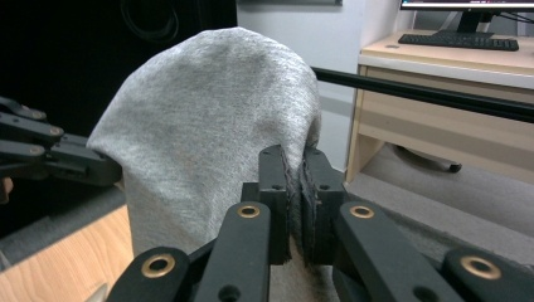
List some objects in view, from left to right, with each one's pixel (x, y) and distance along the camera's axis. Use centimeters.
black speaker: [64, 59], 111.6 cm
wooden desk: [72, 268], 46.5 cm
black keyboard: [435, 40], 118.1 cm
black rod: [489, 106], 71.6 cm
wooden desk: [498, 145], 102.6 cm

